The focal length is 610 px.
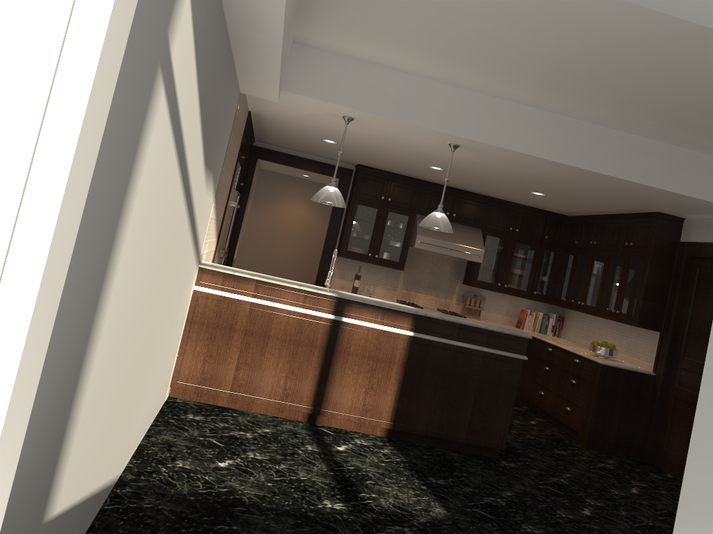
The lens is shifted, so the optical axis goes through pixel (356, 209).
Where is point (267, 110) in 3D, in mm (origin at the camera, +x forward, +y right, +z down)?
(5907, -853, -950)

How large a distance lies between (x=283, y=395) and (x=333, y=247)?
3547 mm

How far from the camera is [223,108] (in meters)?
4.05

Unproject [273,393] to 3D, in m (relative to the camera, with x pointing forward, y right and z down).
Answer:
(4.96, -0.67, 1.49)

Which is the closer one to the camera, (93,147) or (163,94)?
(93,147)

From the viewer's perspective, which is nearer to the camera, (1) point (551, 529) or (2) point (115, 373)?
(2) point (115, 373)

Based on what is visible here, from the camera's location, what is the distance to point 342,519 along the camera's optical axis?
340 cm

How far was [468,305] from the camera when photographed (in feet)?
27.9

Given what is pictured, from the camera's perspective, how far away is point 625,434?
6.45 m

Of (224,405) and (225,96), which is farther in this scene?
(224,405)

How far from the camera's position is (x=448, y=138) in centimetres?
534

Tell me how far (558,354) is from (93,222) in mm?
6704

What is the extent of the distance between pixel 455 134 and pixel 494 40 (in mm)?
1251

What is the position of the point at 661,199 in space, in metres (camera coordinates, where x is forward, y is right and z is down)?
(5.86, 2.91, -0.09)

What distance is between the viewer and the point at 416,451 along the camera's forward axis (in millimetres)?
4946

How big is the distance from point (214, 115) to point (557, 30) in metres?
2.09

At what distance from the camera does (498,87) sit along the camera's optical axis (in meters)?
4.93

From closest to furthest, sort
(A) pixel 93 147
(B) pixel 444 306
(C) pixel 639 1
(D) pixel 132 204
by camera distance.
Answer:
1. (A) pixel 93 147
2. (C) pixel 639 1
3. (D) pixel 132 204
4. (B) pixel 444 306

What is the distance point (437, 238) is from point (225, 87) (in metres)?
4.68

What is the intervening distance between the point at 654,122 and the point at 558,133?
75 cm

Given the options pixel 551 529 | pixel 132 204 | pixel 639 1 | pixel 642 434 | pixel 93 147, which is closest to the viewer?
pixel 93 147

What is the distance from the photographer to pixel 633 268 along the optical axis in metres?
6.81

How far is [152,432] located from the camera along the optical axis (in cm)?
405
